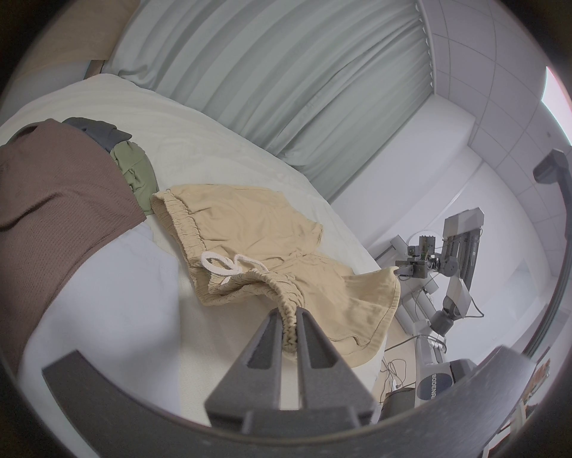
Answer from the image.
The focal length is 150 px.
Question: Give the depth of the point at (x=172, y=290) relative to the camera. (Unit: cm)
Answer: The camera is 13.1 cm from the point at (x=172, y=290).

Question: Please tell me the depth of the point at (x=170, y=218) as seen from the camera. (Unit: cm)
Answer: Approximately 17.2 cm.

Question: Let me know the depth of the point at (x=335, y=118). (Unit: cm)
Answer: Roughly 126.1 cm.

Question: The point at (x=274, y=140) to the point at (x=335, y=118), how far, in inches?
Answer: 25.8 in

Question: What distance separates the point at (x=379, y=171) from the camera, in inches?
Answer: About 76.2 in from the camera.

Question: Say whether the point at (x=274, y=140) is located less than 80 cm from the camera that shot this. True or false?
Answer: false

